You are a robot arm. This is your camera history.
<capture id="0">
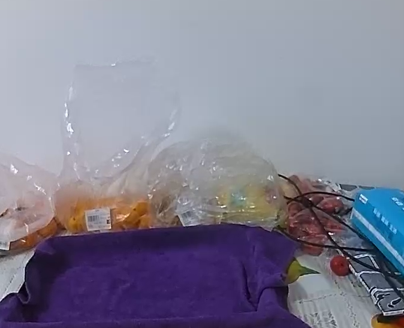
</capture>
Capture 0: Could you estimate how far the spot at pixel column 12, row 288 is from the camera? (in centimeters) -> The depth is 49.7 centimeters.
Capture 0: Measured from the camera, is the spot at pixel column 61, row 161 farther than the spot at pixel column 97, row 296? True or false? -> True
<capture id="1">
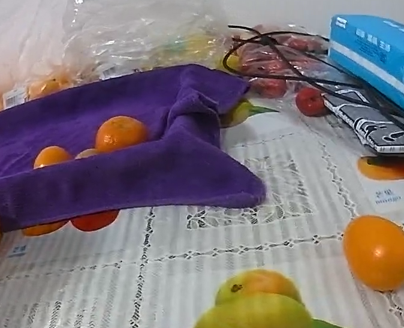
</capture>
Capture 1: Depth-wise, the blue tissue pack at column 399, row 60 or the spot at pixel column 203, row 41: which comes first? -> The blue tissue pack at column 399, row 60, it seems.
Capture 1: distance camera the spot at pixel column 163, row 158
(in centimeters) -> 22.9 centimeters from the camera.
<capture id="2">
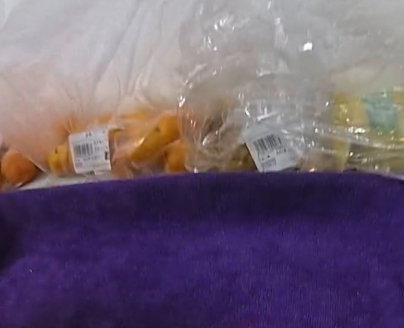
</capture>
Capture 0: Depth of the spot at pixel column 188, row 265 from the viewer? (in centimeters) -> Depth: 50.8 centimeters.
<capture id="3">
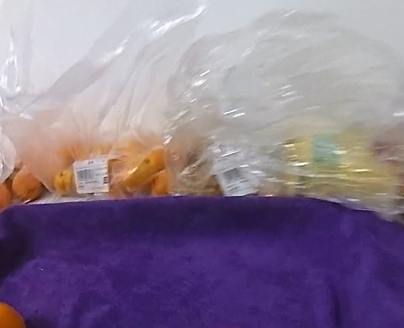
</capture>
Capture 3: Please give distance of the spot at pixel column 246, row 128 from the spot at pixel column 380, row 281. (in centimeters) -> About 15.3 centimeters.
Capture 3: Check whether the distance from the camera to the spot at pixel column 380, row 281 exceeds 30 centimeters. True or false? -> False
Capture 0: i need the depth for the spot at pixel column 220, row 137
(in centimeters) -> It's about 69.7 centimeters away.
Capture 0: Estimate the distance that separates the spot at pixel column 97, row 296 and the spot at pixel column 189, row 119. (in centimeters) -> Roughly 36.3 centimeters in a straight line.
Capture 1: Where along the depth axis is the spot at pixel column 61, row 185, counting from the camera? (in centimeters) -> That's 23.9 centimeters.
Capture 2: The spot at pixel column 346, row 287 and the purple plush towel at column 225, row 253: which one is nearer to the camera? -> I'd say the spot at pixel column 346, row 287.
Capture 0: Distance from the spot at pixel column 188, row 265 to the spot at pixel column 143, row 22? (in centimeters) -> 43.3 centimeters or so.
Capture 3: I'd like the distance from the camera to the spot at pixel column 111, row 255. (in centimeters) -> The camera is 29.9 centimeters from the spot at pixel column 111, row 255.
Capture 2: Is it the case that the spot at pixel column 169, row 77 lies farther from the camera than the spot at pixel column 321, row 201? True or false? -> True
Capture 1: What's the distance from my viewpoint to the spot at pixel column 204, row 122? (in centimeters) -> It's roughly 27.5 centimeters from the lens.
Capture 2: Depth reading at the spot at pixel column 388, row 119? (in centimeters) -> Estimated at 19.3 centimeters.
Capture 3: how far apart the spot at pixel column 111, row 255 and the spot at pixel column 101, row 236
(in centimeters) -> Estimated: 2.4 centimeters.
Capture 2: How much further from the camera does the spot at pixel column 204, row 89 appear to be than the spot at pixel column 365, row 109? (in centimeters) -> Estimated 4.6 centimeters.
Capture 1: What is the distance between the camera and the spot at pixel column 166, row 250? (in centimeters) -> It's 20.1 centimeters away.
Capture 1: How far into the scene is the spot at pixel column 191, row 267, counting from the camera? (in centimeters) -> Around 18.7 centimeters.
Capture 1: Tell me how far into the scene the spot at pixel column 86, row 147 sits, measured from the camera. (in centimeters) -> I'd estimate 33.5 centimeters.
